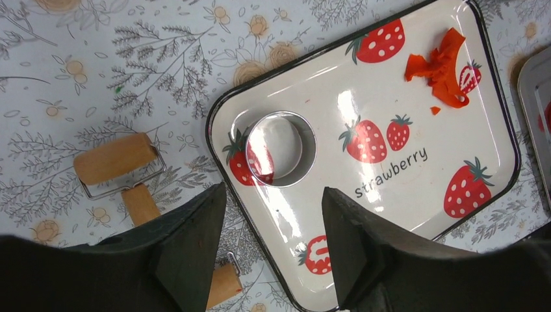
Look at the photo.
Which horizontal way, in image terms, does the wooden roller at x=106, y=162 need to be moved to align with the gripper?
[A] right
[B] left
A

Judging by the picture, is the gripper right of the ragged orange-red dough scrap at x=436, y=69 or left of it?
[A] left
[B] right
A

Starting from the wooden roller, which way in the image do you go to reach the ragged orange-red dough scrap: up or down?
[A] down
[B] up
B

